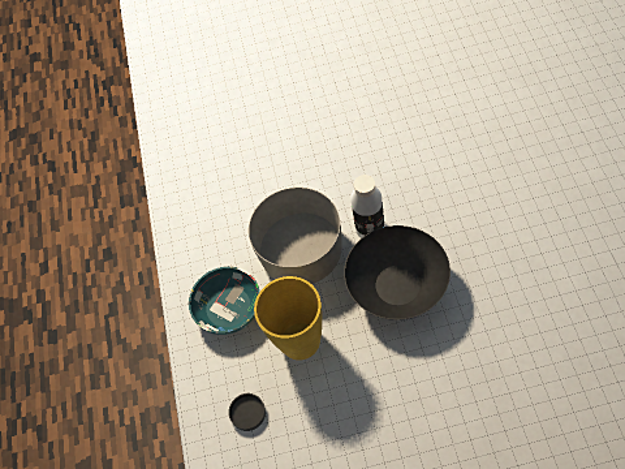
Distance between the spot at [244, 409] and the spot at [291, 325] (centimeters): 13.8 cm
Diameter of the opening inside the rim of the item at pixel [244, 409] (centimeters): 4.7 cm
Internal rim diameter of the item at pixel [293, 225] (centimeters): 13.3 cm
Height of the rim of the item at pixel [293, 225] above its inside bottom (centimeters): 6.6 cm
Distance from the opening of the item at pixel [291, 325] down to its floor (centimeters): 11.6 cm
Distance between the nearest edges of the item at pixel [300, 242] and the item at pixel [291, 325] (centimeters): 4.3 cm
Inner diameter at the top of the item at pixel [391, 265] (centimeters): 14.7 cm
